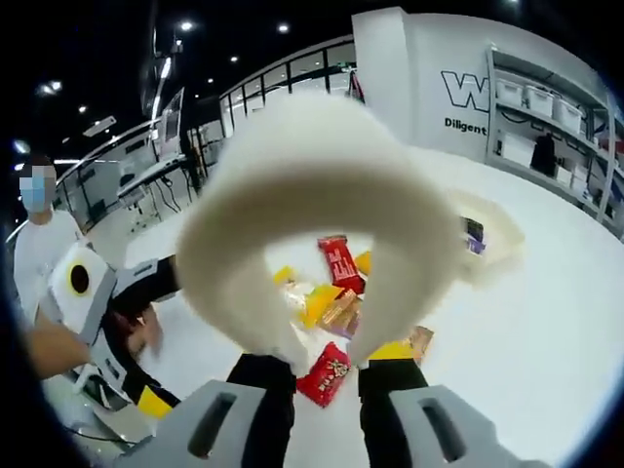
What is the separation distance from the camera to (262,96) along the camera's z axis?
12.334ft

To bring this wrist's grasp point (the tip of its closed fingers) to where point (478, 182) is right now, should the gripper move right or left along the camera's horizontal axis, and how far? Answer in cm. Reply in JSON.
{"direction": "right", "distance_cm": 45.8}

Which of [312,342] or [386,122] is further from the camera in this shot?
[386,122]

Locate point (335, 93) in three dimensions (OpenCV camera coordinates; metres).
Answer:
(0.212, -2.492, 2.745)

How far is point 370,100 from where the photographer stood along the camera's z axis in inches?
79.09

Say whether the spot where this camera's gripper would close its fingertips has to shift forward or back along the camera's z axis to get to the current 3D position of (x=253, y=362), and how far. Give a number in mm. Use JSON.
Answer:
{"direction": "back", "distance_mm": 54}

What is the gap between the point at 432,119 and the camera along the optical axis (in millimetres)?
1880

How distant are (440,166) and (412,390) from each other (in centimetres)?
74.1

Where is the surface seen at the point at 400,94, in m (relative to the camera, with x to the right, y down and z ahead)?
(0.874, -1.695, 1.761)

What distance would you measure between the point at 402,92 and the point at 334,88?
1.477m

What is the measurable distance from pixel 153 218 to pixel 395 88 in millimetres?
3705

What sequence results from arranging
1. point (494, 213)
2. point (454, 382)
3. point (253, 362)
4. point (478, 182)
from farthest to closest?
point (478, 182) > point (494, 213) > point (454, 382) > point (253, 362)

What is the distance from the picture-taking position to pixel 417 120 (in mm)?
1888

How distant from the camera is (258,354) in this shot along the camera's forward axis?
0.072 meters

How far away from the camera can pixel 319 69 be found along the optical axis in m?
2.674

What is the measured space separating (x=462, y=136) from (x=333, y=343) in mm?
2633

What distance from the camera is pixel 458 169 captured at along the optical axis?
585mm

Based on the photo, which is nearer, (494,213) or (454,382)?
(454,382)

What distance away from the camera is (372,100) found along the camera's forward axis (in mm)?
1990

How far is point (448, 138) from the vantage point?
1883mm

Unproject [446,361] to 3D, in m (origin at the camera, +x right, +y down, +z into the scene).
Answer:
(0.103, 0.098, 0.129)

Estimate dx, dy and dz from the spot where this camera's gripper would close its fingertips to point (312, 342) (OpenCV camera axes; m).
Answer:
(-0.020, 0.030, 0.035)

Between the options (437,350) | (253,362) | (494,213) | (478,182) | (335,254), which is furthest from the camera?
(478,182)

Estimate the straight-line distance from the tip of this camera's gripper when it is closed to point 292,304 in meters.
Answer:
0.070

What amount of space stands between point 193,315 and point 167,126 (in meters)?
0.789

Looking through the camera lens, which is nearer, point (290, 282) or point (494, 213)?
point (290, 282)

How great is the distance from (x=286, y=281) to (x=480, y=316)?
20.7 cm
